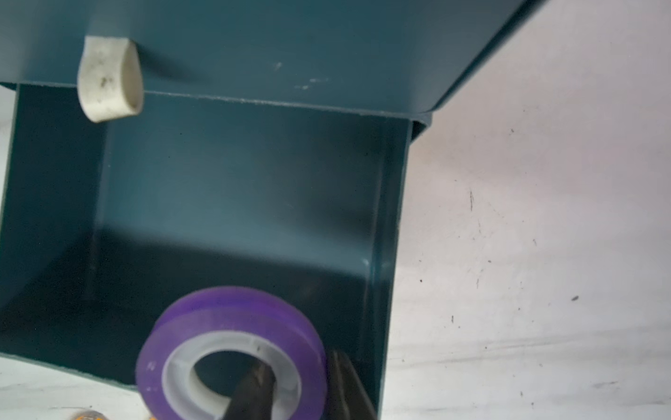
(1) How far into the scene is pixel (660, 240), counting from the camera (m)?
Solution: approximately 0.258 metres
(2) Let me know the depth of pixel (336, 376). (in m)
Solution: approximately 0.087 metres
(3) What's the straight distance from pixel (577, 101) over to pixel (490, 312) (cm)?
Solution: approximately 16.5 centimetres
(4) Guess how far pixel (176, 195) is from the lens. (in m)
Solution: approximately 0.194 metres
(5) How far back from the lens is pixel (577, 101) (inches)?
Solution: approximately 10.3 inches
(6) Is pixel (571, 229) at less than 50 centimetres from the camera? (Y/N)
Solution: Y
